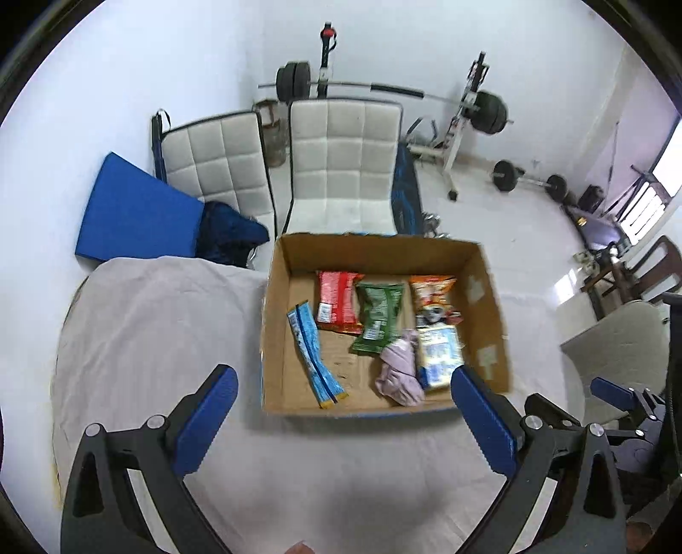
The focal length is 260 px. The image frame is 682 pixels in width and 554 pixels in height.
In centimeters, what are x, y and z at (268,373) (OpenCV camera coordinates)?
(-9.5, 10.5, 30.3)

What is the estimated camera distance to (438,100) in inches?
56.71

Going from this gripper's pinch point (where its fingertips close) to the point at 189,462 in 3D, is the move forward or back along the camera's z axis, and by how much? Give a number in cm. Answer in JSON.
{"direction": "back", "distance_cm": 7.0}

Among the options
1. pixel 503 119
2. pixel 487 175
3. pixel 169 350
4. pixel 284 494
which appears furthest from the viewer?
pixel 487 175

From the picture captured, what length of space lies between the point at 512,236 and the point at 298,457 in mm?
1883

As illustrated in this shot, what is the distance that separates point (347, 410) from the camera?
0.360 meters

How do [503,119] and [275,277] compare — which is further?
[503,119]

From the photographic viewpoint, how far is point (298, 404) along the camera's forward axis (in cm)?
36.0

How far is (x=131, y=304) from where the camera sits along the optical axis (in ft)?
1.310

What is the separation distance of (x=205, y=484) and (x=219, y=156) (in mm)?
903

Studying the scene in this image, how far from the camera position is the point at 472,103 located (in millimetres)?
1254

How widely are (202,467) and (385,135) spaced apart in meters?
1.017

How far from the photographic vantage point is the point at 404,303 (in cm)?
44.7

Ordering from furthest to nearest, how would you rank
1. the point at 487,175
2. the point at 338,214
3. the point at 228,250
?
the point at 487,175 → the point at 338,214 → the point at 228,250

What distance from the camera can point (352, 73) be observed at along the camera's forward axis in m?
1.340

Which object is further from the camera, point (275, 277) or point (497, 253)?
point (497, 253)

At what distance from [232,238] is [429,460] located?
0.816 meters

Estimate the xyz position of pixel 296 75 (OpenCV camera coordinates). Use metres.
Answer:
(-0.274, -1.207, 1.101)

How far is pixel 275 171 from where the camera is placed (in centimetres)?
169.8

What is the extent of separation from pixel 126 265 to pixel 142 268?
4.9 cm

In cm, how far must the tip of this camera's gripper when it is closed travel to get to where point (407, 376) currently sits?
25.3

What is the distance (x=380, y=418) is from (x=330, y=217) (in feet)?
2.512

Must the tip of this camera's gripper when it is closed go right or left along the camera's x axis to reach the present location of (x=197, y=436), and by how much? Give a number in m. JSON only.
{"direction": "left", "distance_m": 0.052}

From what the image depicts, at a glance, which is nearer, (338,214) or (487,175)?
(338,214)

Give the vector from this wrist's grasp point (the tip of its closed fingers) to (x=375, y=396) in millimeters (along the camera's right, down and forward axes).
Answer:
(46, 130, 244)

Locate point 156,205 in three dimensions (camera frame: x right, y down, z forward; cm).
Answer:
(-56.1, -24.7, 60.1)

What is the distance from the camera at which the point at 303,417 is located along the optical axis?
0.352 meters
